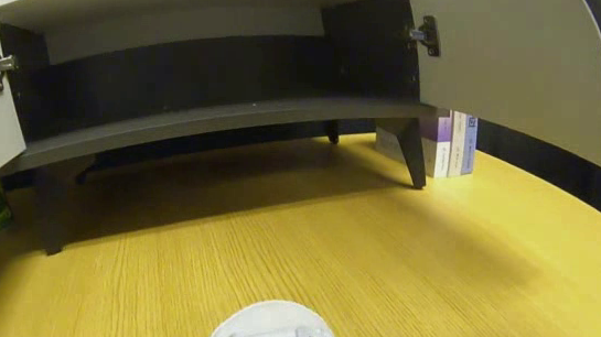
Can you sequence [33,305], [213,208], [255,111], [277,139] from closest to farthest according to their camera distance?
[33,305] → [255,111] → [213,208] → [277,139]

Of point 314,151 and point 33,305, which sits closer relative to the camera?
point 33,305

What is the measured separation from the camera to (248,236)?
1.163ft

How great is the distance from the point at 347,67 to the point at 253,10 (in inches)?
7.59

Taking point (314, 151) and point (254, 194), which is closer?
point (254, 194)

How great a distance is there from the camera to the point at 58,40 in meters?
0.45

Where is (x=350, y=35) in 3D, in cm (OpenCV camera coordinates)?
(9.5, -24.8, 54.1)

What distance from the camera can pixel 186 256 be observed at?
0.32 m

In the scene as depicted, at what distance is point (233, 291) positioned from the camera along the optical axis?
0.882 ft

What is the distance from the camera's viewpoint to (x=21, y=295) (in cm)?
23.8

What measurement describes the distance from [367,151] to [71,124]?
48.4 centimetres

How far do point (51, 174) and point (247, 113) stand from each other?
21.5 centimetres

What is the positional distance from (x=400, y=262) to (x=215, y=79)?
17.46 inches

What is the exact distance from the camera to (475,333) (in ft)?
0.74

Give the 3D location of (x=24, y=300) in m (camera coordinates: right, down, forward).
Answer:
(-0.255, 0.130, 0.232)

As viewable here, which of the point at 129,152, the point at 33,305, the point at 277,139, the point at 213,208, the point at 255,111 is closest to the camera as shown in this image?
the point at 33,305

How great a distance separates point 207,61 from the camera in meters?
0.56

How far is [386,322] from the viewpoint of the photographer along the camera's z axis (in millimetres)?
237

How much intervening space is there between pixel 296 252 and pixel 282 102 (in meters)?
0.20

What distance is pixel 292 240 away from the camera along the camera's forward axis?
1.141ft

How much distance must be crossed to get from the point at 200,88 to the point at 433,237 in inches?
17.30

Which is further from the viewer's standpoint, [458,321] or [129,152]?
[129,152]

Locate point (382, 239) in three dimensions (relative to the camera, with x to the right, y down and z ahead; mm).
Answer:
(86, 77, 353)
